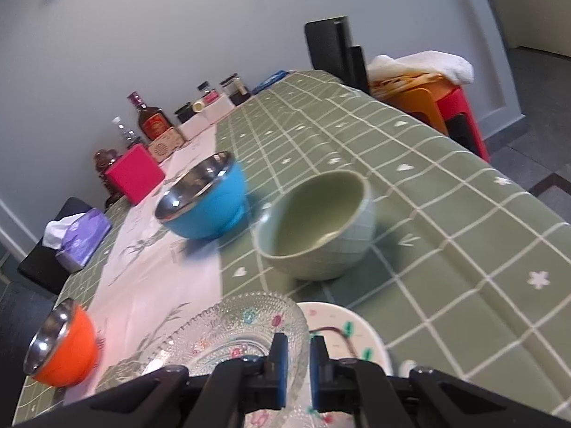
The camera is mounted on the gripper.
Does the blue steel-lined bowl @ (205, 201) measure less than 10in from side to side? Yep.
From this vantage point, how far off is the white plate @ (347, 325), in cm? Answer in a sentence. From the viewpoint of this photo, the white plate @ (347, 325) is 21.6cm away.
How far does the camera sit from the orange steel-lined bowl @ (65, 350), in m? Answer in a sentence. The estimated depth of the orange steel-lined bowl @ (65, 350) from the camera is 0.346m.
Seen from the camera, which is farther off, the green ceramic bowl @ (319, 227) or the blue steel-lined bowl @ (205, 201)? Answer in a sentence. Depth comparison of the green ceramic bowl @ (319, 227) and the blue steel-lined bowl @ (205, 201): the farther is the blue steel-lined bowl.
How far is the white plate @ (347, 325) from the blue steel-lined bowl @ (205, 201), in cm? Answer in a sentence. Measured in 3D, the distance from the white plate @ (347, 325) to the blue steel-lined bowl @ (205, 201) is 24.3cm.
